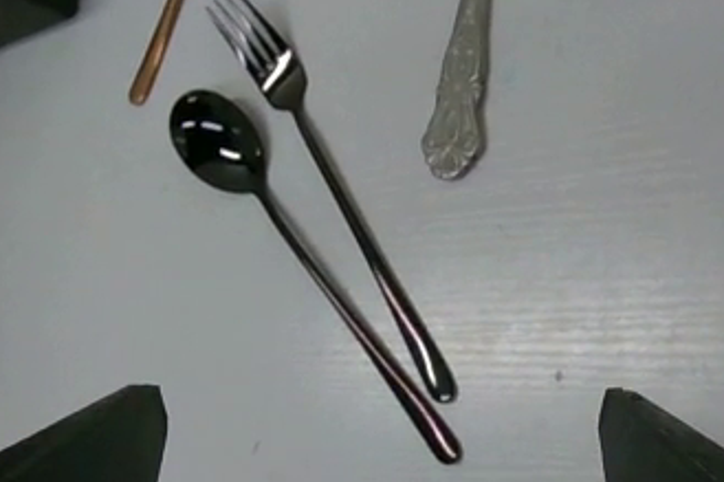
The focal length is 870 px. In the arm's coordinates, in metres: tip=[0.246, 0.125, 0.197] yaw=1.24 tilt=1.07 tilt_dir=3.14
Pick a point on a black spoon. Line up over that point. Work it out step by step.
Black spoon: at (216, 141)
Where the gripper would land: (660, 403)
Gap right in the image ≈ -0.185 m
Gap up in the image ≈ 0.115 m
Image right, in the arm's axes = (cos(yaw), sin(yaw)) = (cos(1.24), sin(1.24)) = (0.325, 0.946)
Image up, in the arm's axes = (-sin(yaw), cos(yaw)) = (-0.946, 0.325)
Move = gap right × image right + gap up × image up = -0.185 × (0.325, 0.946) + 0.115 × (-0.946, 0.325) = (-0.169, -0.138) m
Target = tip + move = (0.246, 0.125) + (-0.169, -0.138) = (0.077, -0.013) m
Length of the move = √((-0.169)² + (-0.138)²) = 0.218 m
Lined up already (within 0.02 m)? 0.218 ≥ 0.02, so no
